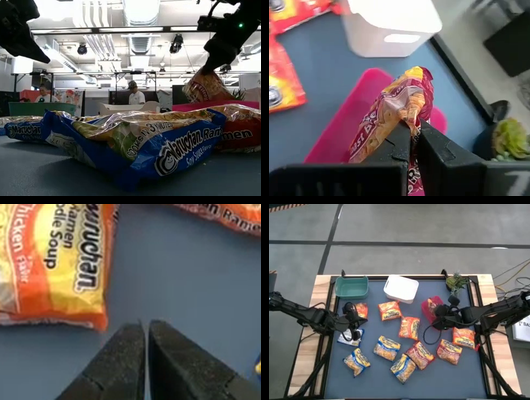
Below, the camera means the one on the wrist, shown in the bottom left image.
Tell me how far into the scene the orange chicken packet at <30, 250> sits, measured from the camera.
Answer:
10.6 inches
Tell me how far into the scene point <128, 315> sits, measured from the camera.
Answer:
11.2 inches
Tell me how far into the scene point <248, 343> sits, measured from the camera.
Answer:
10.7 inches
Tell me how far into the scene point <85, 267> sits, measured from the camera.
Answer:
10.4 inches
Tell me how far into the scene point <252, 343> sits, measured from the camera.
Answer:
10.7 inches
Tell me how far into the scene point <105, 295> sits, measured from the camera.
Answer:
10.4 inches
